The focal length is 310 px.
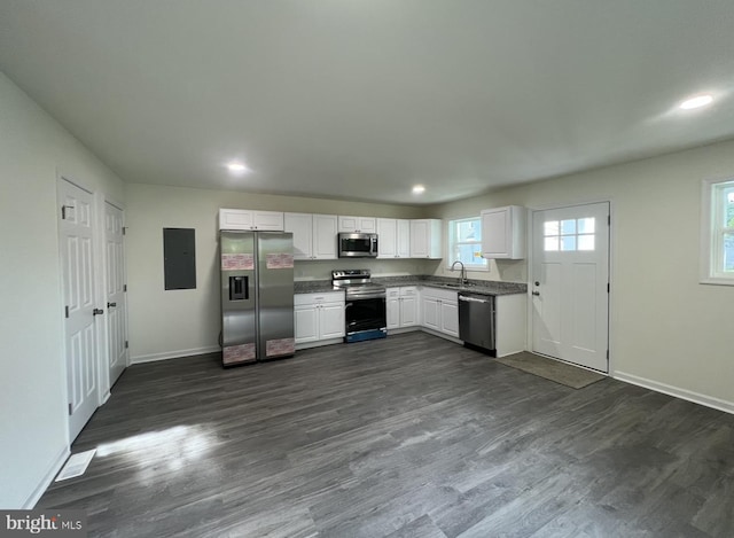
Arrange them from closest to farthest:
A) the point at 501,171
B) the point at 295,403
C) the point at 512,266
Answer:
the point at 295,403 < the point at 501,171 < the point at 512,266

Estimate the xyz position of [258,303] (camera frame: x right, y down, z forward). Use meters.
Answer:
(-1.60, 0.51, 4.54)

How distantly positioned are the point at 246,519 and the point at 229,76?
2.63 metres

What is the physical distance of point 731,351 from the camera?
2.95 meters

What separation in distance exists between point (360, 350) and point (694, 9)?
15.5ft

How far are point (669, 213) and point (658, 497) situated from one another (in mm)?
2827

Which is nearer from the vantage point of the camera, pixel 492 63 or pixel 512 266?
pixel 492 63

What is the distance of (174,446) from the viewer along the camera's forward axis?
2516 millimetres

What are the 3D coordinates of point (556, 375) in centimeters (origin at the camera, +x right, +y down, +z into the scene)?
(241, 135, 390)

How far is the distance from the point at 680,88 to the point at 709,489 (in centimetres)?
263

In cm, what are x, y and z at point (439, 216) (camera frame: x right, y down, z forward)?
(156, -113, 660)

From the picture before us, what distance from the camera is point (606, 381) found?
3.72 metres

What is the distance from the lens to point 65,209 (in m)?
2.51

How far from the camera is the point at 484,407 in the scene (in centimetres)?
312

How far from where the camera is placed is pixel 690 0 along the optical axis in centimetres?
130

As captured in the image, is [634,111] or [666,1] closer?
[666,1]

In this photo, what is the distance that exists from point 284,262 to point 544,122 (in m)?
3.65

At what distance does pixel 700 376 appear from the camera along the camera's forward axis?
3141 mm

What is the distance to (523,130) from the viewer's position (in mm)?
2668

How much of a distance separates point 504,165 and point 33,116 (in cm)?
426

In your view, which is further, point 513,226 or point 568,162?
point 513,226

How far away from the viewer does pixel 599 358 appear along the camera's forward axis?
396cm

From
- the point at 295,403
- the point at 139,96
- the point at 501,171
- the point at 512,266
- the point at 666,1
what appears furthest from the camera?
the point at 512,266
